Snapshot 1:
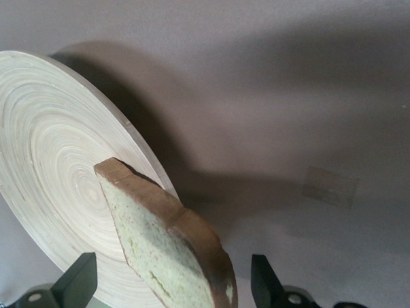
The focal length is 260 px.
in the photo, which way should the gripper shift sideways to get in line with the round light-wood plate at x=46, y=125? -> left
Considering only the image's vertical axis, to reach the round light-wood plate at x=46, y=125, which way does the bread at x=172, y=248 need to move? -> up
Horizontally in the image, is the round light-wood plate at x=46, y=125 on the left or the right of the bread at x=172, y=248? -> left
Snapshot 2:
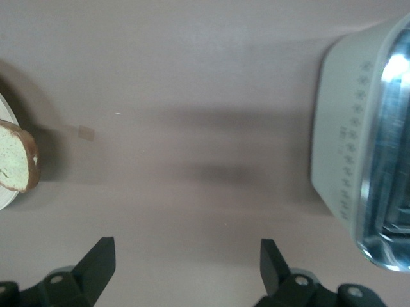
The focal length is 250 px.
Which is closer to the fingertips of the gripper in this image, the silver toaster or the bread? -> the silver toaster
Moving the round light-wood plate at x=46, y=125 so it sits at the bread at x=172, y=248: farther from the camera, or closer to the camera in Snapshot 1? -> closer
